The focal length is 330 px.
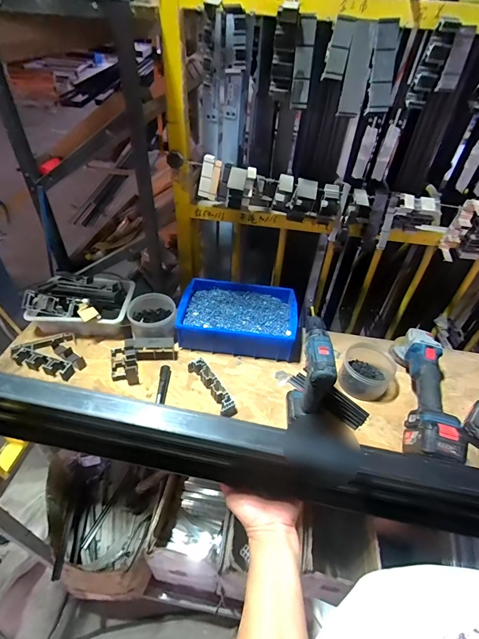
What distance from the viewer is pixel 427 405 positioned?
0.665 meters

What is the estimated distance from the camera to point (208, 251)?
1139 mm

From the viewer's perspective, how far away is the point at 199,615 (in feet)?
3.731

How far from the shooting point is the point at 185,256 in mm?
1045

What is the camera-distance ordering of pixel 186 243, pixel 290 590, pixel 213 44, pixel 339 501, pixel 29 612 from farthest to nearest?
pixel 29 612 > pixel 186 243 > pixel 213 44 > pixel 339 501 > pixel 290 590

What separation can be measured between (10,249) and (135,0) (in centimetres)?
176.4

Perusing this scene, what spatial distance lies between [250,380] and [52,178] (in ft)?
2.161

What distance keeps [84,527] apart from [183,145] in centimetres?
118.8

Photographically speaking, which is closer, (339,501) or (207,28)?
(339,501)

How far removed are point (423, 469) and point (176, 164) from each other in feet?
2.658

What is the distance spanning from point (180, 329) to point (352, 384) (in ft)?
1.394

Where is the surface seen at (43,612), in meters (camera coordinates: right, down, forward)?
(-0.673, 1.008, 1.147)

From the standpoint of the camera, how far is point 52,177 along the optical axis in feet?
2.514

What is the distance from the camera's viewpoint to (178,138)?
0.831 m

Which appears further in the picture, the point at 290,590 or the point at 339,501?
the point at 339,501

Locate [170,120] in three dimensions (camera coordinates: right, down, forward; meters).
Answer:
(-0.167, -0.484, 0.811)

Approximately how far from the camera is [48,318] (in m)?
0.826

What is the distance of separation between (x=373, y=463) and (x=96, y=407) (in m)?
0.365

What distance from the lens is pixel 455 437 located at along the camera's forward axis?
0.588m

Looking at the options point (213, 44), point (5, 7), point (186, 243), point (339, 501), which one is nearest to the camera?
point (339, 501)

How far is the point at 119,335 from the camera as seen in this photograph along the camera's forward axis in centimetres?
87.9

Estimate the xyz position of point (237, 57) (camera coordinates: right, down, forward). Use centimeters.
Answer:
(-0.5, -53.3, 68.0)

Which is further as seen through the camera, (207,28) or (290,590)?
(207,28)
